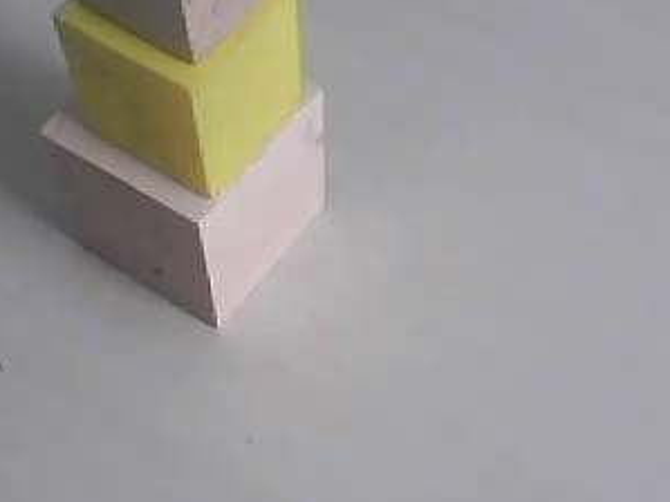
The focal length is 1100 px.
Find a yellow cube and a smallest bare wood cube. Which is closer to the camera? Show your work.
Yellow cube: pixel (200, 119), depth ≈ 38.3 cm
Smallest bare wood cube: pixel (200, 249), depth ≈ 43.5 cm
Comparison: 38.3 < 43.5
Closer to the camera: yellow cube
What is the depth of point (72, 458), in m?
0.457
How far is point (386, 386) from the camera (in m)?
0.472
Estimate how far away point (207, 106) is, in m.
0.382
